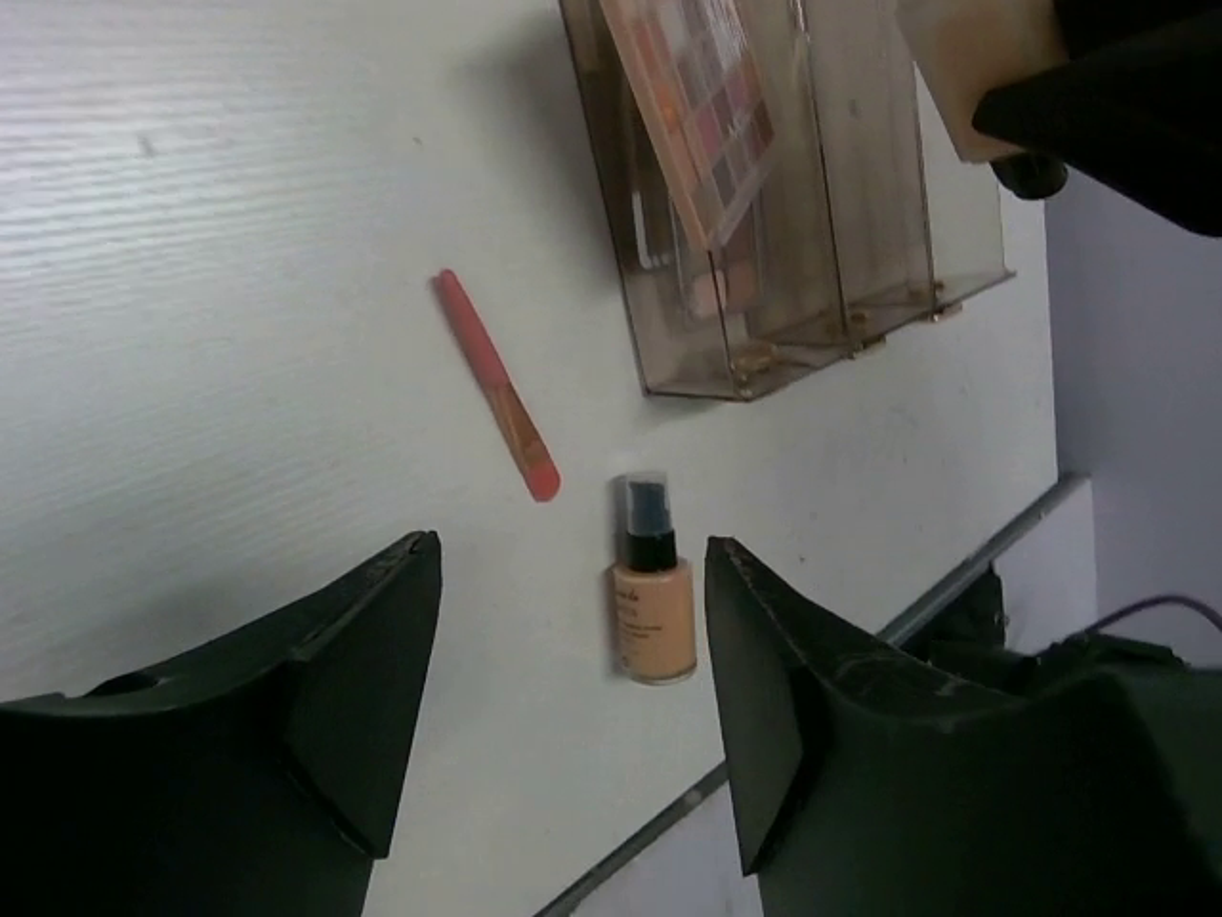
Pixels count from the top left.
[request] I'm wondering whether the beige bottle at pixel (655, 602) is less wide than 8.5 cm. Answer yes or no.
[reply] yes
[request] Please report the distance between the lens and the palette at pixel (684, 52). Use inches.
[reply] 10.3 in from the camera.
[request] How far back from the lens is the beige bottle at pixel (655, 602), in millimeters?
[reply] Roughly 336 mm.
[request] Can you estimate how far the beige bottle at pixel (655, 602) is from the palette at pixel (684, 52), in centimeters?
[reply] About 21.9 cm, straight-line.
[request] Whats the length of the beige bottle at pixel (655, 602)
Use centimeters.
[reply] 9.6 cm.
